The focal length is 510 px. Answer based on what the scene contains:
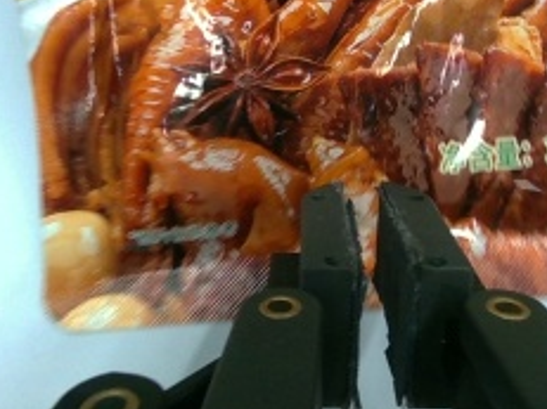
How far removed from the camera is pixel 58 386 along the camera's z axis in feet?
0.406

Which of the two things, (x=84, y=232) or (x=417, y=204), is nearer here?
(x=417, y=204)

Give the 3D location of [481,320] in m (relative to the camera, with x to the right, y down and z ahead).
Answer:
(0.027, 0.015, 0.065)

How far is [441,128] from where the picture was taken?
0.390 feet

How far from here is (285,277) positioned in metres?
0.085

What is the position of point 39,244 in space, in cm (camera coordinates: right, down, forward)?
(-6.0, 1.0, 13.8)

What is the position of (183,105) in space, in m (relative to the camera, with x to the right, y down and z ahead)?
(-0.022, -0.025, 0.130)

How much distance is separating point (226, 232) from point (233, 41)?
0.049m

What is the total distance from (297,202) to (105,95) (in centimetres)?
6.1

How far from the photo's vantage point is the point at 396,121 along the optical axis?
0.360 feet

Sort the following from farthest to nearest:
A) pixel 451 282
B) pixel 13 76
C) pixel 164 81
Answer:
pixel 13 76 → pixel 164 81 → pixel 451 282

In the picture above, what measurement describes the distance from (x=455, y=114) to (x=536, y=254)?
0.125 feet

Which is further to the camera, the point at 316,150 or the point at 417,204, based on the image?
the point at 316,150

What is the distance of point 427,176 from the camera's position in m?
0.105

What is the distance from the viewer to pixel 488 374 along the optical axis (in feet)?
0.197

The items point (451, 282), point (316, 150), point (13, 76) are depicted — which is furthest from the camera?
point (13, 76)

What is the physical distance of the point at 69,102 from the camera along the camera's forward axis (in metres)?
0.138

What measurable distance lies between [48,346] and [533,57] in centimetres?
13.7

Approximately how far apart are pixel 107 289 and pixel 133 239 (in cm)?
1.4

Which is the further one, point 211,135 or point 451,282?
point 211,135

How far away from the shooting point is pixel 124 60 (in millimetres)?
134

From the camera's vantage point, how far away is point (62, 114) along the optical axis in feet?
0.453

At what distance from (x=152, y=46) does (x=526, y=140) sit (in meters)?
0.096
